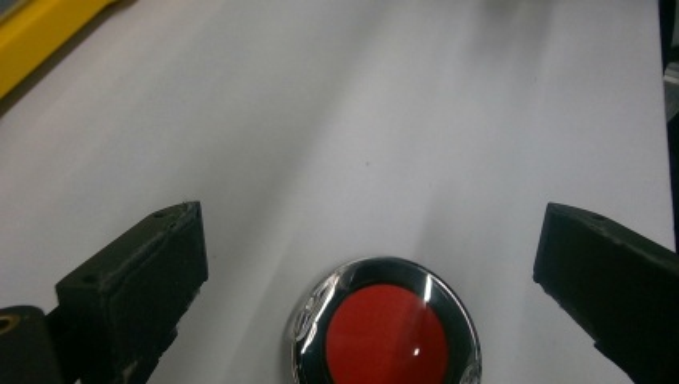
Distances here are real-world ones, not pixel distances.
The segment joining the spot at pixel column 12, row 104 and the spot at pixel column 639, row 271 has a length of 236 mm.
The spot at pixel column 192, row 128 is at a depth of 161 mm.
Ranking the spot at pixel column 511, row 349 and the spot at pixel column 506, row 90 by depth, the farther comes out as the spot at pixel column 506, row 90.
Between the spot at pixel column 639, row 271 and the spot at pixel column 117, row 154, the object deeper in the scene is the spot at pixel column 117, row 154.
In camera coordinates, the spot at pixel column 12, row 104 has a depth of 160 mm.
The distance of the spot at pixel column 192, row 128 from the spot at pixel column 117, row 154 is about 34 mm.
